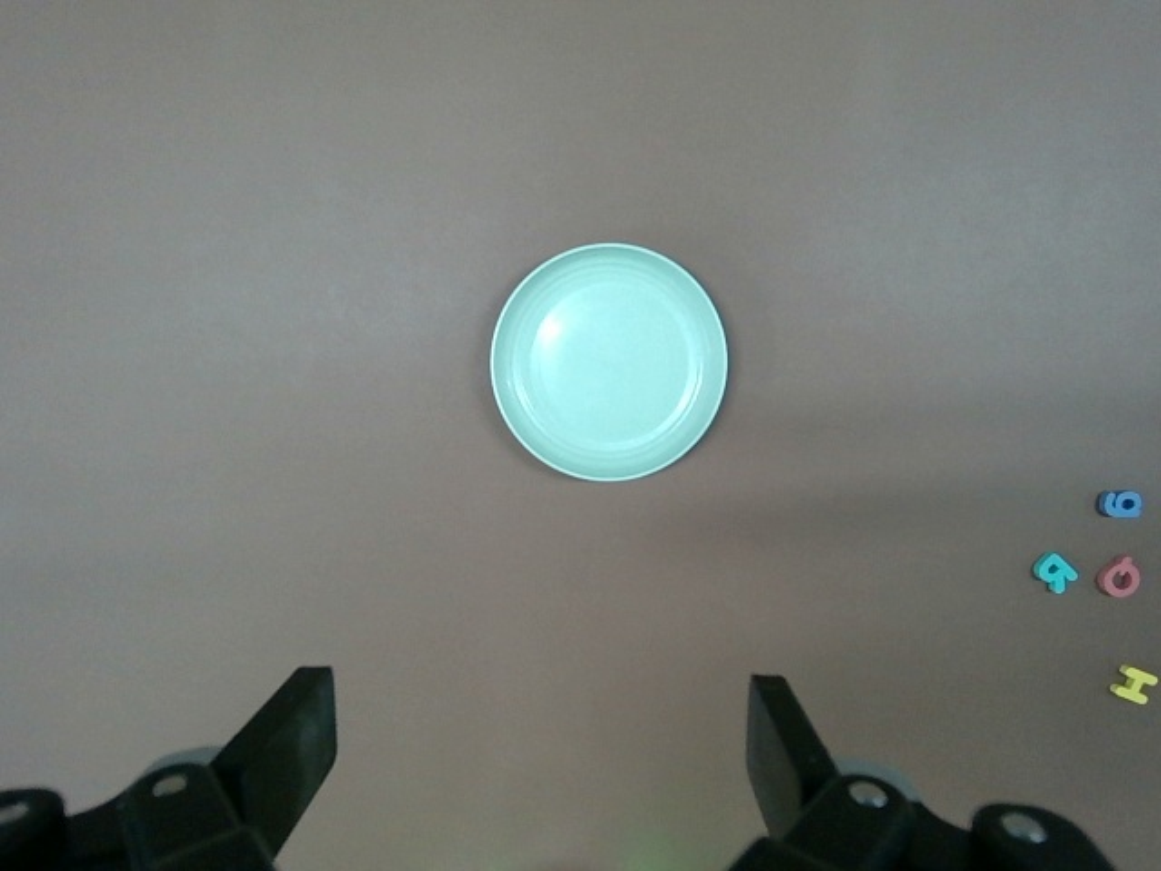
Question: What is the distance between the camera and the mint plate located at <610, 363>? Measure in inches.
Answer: 24

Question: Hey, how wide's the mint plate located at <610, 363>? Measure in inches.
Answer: 8

